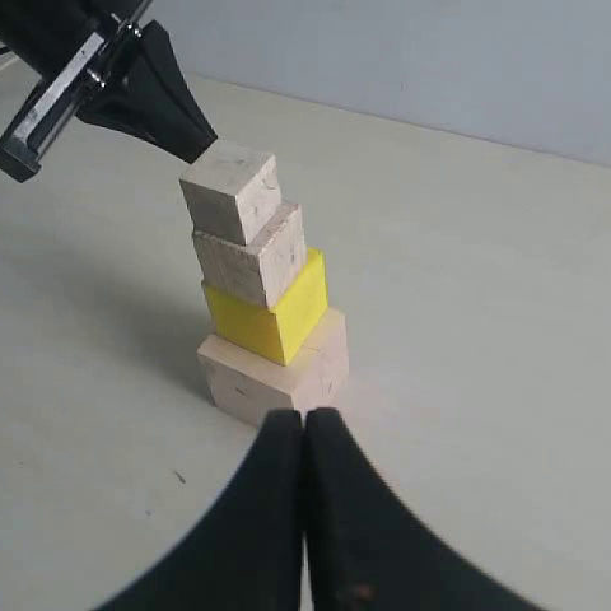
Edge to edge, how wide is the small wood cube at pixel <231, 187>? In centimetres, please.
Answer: 5.9
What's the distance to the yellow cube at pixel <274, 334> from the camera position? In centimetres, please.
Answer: 41.0
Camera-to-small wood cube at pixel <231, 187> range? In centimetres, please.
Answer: 33.6
